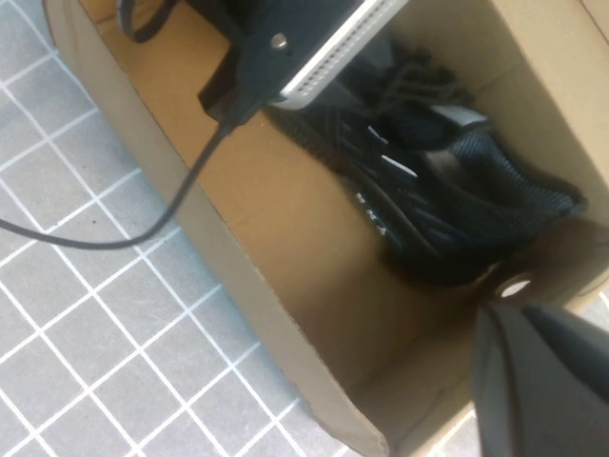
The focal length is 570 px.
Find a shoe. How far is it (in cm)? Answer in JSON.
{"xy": [453, 204], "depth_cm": 37.2}
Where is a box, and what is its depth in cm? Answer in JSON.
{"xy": [371, 343], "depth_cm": 41.6}
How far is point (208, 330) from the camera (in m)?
0.394
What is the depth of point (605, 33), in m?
0.472
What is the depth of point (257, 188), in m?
0.410
